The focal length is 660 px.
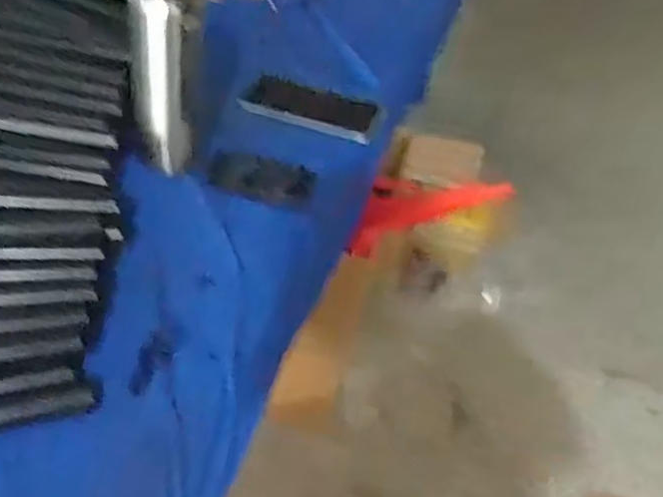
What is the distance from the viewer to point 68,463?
1.486 feet

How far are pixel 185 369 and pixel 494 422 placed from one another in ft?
3.81

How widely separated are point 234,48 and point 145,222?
36.2 centimetres

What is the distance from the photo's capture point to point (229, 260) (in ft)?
2.02

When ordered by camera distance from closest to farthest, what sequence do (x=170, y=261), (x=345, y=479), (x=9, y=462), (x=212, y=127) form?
(x=9, y=462), (x=170, y=261), (x=212, y=127), (x=345, y=479)

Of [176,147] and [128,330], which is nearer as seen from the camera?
[128,330]

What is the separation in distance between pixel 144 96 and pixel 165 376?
0.31 meters

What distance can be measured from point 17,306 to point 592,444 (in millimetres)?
1480

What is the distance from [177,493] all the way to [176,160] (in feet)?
1.23

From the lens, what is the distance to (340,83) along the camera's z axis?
88.9 centimetres

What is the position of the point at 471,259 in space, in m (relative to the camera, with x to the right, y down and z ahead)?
(0.290, 0.029, 1.583)

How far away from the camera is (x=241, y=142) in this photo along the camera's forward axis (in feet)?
2.50

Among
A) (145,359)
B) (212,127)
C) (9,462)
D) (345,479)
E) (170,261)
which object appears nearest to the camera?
(9,462)

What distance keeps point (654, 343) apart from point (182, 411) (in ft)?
5.18

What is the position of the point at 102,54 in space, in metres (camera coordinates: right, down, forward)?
(-0.379, -0.322, 1.051)

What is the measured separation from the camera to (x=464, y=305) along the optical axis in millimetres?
1587

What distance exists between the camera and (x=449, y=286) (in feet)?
5.13

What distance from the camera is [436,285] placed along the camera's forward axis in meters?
1.55

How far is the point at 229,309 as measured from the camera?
0.57m

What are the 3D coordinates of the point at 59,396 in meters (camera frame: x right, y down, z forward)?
(-0.216, 0.118, 0.488)

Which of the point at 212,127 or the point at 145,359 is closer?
the point at 145,359

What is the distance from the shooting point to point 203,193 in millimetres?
694

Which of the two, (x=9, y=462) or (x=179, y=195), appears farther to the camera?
(x=179, y=195)
